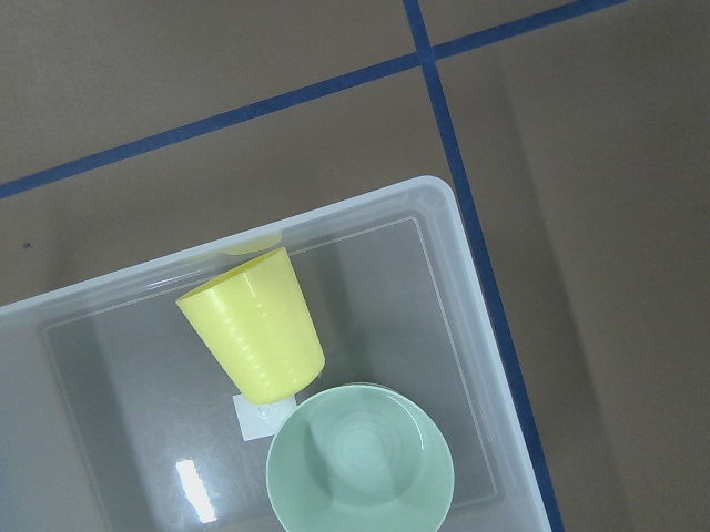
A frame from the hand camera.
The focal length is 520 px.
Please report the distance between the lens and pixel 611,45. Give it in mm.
340
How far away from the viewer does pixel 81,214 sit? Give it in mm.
373
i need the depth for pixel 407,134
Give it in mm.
353
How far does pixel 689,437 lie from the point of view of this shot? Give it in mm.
354
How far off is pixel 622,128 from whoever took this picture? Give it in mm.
343
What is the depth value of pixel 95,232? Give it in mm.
373
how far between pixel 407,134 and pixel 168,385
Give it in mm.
248
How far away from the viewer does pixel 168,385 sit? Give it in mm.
376
